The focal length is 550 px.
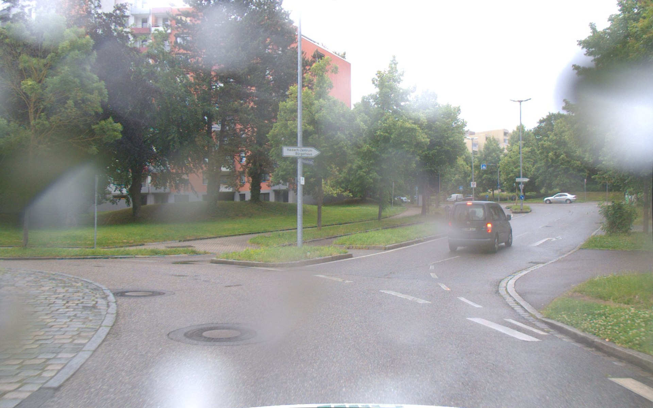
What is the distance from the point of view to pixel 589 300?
28.5 feet

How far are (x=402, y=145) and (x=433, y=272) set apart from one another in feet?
79.5

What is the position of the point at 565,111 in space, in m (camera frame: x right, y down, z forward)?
(10.06, -3.68, 23.65)

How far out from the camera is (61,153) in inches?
1357

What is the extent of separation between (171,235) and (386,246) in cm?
1308

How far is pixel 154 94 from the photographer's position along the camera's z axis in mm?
36082

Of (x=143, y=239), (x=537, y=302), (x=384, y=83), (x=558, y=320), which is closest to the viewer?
(x=558, y=320)

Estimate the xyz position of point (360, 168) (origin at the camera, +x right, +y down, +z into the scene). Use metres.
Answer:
(1.98, -2.11, 38.29)

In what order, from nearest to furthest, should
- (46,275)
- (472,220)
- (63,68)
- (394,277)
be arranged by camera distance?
(46,275) < (394,277) < (472,220) < (63,68)

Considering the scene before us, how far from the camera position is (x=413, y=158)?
4073 centimetres

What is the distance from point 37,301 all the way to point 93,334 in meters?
2.46

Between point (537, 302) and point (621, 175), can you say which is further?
point (621, 175)

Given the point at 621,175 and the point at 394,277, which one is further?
the point at 621,175

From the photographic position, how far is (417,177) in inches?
2000

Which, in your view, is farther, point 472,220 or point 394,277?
point 472,220

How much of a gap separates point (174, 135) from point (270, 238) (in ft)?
47.8

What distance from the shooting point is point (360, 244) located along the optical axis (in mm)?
22726

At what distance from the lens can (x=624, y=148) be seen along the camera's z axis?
20879 millimetres

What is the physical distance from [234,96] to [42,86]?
20998mm

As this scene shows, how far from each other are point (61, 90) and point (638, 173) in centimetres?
2353

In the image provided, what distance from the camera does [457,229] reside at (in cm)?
1996

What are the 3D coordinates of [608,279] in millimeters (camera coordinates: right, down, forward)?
(5625, 1523, 11143)

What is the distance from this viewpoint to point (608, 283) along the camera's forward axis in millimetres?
10466
